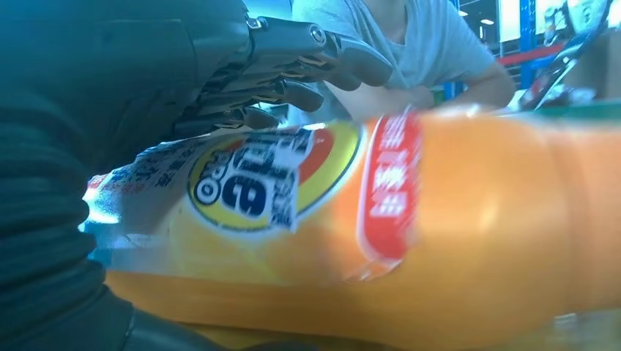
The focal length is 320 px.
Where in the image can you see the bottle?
(476, 219)

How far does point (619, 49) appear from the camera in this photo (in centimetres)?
58.9
